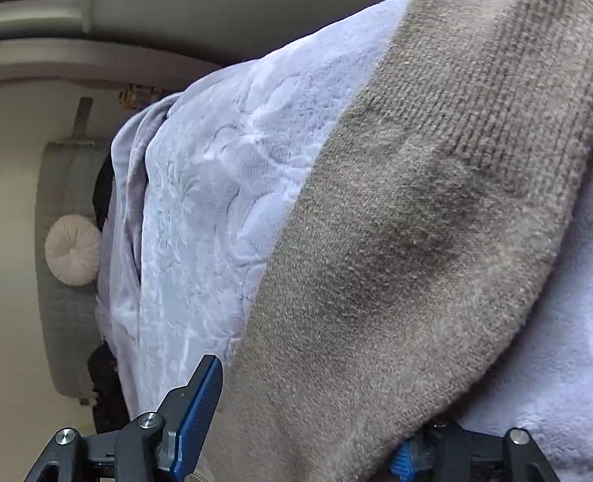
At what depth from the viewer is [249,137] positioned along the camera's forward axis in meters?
0.172

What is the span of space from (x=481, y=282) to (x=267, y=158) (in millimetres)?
124

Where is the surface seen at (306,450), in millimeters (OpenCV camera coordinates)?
(5, 101, 121)

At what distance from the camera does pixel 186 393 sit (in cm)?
8.9

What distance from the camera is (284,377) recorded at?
0.138m

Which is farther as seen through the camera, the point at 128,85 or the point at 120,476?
the point at 128,85

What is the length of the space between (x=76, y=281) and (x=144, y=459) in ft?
5.207

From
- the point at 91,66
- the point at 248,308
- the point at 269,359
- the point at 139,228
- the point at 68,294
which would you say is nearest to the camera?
the point at 269,359

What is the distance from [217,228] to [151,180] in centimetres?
26.4

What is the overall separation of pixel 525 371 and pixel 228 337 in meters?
0.177

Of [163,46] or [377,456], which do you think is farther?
[163,46]

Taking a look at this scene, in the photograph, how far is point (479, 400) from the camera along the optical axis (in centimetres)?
7.5

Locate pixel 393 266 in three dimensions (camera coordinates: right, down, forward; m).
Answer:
(0.031, 0.008, 0.094)

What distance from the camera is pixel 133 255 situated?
524 millimetres

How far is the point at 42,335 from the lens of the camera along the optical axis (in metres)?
1.287

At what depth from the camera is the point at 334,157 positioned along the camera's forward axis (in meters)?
0.110

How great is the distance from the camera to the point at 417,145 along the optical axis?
8.5 cm

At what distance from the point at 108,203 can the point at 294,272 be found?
1.373 meters

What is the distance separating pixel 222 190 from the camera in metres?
0.198

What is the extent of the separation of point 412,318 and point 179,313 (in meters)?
0.267

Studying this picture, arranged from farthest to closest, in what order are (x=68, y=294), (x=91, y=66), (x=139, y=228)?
1. (x=68, y=294)
2. (x=91, y=66)
3. (x=139, y=228)

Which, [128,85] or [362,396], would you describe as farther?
[128,85]

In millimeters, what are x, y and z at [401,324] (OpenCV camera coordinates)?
(35, 27, 93)
